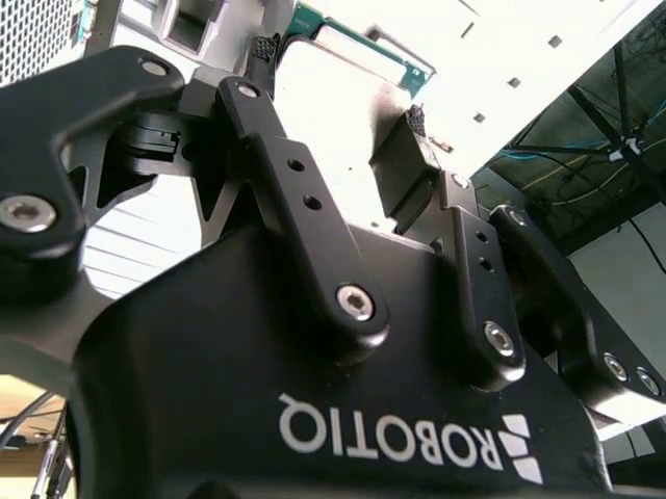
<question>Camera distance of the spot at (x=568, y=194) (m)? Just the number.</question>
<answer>1.480</answer>
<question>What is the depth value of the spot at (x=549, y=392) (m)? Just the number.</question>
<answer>0.087</answer>
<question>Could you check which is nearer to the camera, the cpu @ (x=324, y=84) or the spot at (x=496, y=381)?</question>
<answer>spot at (x=496, y=381)</answer>
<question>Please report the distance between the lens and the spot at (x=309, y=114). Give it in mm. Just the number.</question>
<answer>149</answer>
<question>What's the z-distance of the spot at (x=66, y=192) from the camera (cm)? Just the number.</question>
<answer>6.6</answer>
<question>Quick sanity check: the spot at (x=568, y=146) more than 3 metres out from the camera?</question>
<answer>no</answer>
